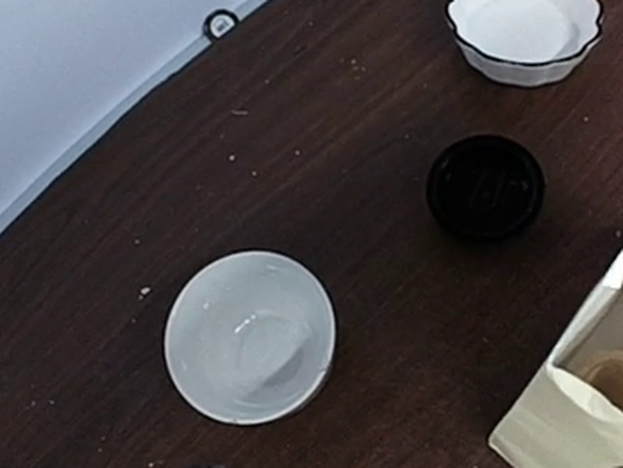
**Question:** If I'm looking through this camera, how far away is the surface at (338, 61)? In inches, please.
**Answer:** 21.5 in

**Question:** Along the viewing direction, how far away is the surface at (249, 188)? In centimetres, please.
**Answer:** 51.0 cm

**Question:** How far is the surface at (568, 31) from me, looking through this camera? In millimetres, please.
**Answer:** 490 mm

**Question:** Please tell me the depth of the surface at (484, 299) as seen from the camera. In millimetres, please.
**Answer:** 421 mm

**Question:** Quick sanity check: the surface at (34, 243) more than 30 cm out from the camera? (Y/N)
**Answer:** Y

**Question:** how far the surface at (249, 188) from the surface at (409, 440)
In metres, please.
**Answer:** 0.245 m

